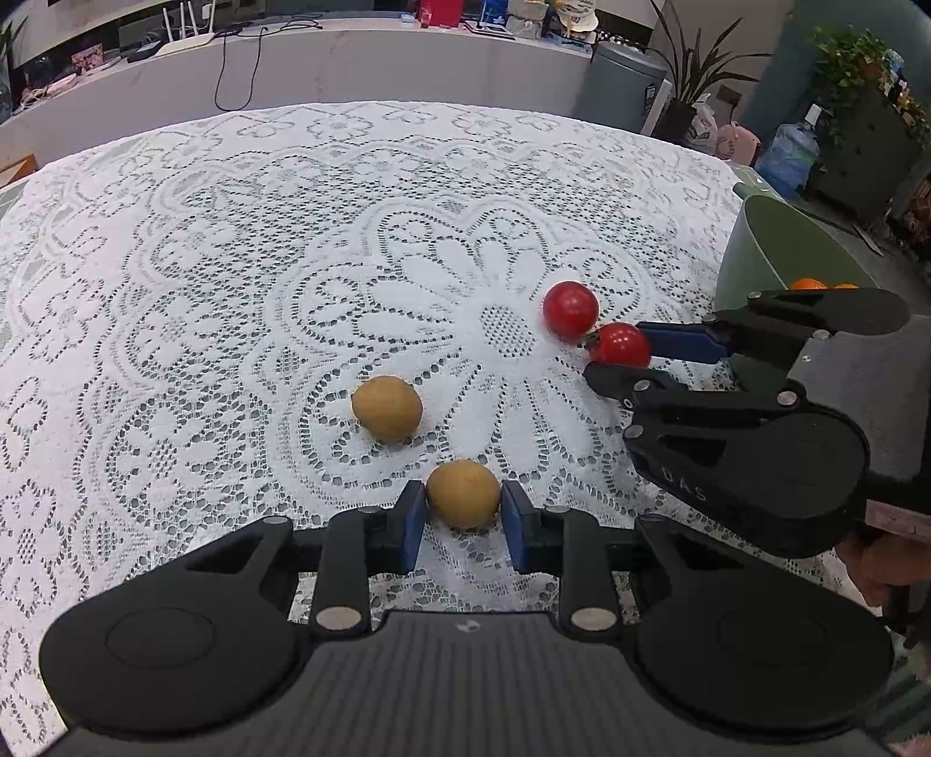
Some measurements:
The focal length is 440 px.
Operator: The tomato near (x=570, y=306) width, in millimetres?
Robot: The width of the tomato near (x=570, y=306) is 28 millimetres.
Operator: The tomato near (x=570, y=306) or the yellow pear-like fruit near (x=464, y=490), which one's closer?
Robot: Weighing the yellow pear-like fruit near (x=464, y=490) against the tomato near (x=570, y=306) for camera distance, the nearer is the yellow pear-like fruit.
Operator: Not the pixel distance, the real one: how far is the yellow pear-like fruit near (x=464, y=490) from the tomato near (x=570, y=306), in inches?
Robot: The Euclidean distance from the yellow pear-like fruit near (x=464, y=490) to the tomato near (x=570, y=306) measures 4.6 inches.
